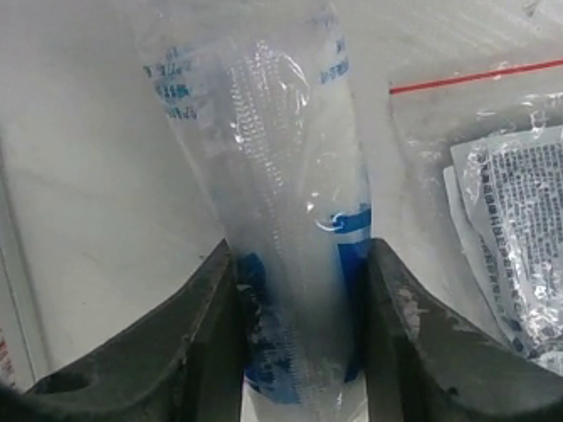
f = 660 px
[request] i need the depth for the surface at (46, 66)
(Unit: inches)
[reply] 6.7 inches.
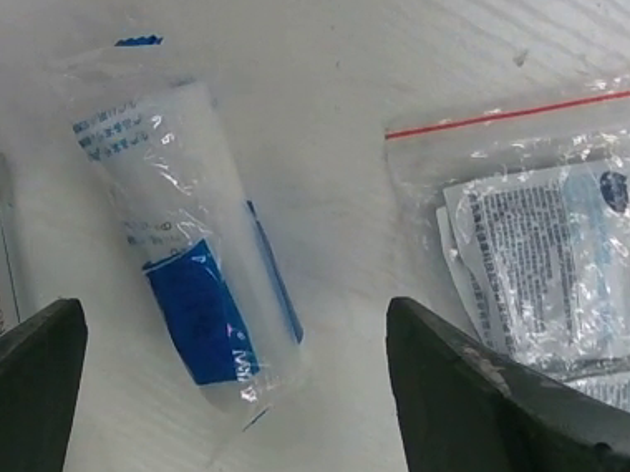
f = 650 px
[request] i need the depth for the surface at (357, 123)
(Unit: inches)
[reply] 6.8 inches.
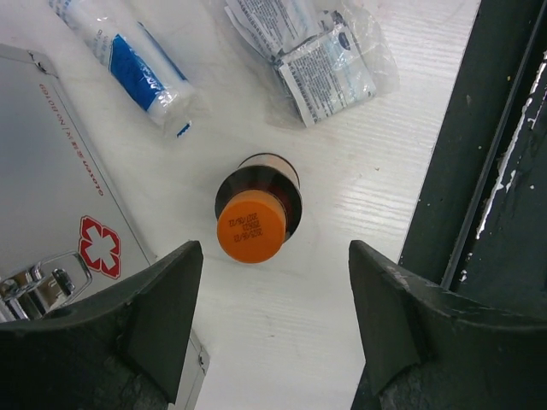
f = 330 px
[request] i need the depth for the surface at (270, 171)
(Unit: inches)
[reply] 6.4 inches.
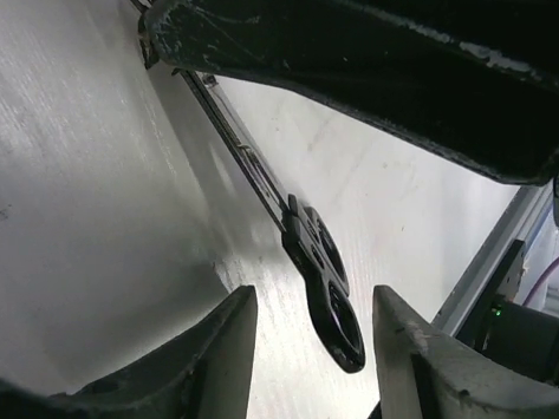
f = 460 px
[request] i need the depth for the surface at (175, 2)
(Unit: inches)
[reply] 3.2 inches.
